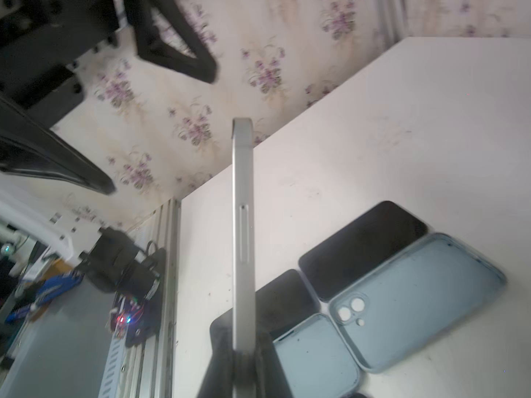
Which half of the photo could be discarded by mistake without losing the phone case at 423,290, right or left?

left

If each half of the frame held a separate inventory, which half's inventory, left or right, would be missing the phone case at 423,290?

left

